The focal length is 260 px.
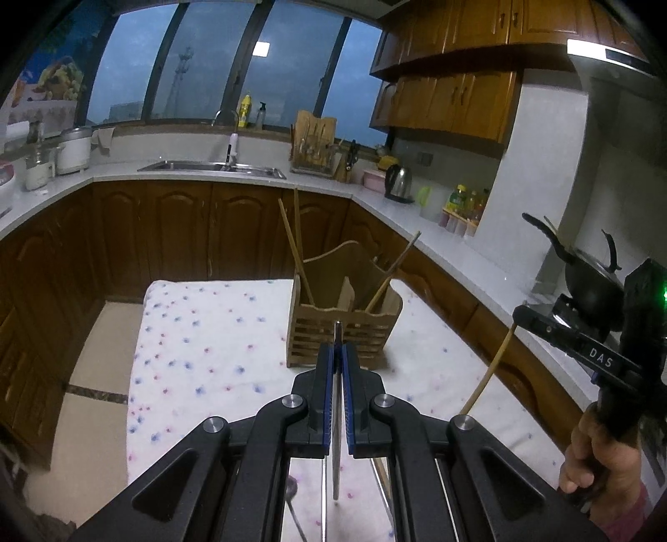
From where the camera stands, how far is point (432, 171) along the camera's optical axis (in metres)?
1.512

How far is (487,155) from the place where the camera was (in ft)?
3.658

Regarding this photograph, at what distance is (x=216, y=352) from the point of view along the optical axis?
0.385 metres

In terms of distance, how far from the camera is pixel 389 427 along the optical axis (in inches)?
2.75

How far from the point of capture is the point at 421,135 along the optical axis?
143.9 centimetres

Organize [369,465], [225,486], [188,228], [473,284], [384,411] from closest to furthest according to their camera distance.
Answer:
[225,486] → [384,411] → [369,465] → [473,284] → [188,228]

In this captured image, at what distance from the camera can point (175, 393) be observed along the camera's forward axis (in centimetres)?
29.1

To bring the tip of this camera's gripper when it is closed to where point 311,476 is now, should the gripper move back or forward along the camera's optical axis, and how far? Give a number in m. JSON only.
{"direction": "forward", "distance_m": 0.112}

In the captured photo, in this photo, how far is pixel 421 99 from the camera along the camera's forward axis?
124.6cm

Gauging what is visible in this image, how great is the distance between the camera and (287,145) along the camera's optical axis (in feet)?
5.136

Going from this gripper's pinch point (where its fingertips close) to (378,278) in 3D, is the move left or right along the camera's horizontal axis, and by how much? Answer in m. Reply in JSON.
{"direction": "right", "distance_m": 0.069}

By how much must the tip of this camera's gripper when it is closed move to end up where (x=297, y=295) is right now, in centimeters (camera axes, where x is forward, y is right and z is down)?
(23.4, -5.5, -1.6)

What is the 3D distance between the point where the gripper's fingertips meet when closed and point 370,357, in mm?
324

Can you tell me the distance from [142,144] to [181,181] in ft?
2.299

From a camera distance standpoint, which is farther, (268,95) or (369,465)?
(268,95)

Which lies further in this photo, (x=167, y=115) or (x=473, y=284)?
(x=167, y=115)

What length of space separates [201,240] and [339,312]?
113.3 cm

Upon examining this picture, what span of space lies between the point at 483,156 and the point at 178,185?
1567 mm

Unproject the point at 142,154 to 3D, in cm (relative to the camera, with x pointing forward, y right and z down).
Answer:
(123.4, -127.6, -84.3)

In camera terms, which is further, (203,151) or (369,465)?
(203,151)

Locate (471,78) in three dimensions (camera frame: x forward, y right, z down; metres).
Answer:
(0.894, 0.675, -1.018)

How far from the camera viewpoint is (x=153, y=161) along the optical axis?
128.7 centimetres

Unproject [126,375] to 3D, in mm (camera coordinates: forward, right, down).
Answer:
(882, -979, 433)

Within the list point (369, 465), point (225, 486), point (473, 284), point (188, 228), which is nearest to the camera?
point (225, 486)

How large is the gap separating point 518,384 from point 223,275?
139.6cm

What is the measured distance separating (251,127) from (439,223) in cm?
131.0

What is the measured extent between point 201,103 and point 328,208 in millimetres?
1169
